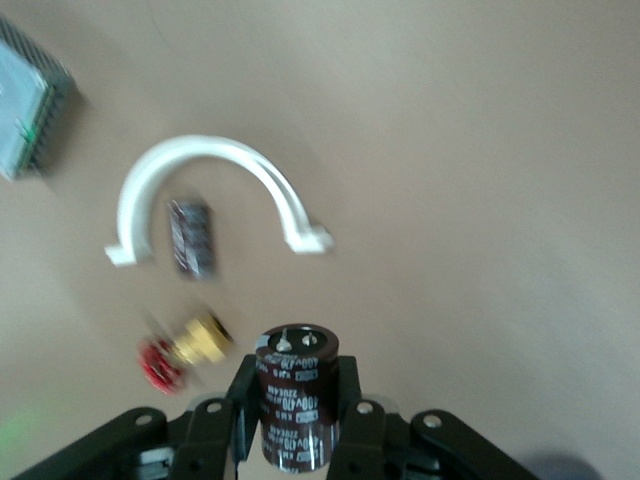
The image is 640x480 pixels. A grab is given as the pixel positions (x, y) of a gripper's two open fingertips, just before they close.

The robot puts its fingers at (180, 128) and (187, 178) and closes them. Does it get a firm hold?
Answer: Yes

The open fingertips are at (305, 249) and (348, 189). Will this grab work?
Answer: No

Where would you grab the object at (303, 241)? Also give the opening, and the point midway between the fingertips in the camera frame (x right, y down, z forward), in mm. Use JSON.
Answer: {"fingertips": [[197, 127], [205, 167]], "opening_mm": 32, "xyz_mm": [-100, -79, 318]}

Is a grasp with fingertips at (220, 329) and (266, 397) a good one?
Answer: No

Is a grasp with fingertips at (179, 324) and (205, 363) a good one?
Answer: Yes

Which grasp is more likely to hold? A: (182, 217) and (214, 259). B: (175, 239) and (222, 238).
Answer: B

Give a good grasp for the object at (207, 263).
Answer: [[168, 236], [229, 236]]

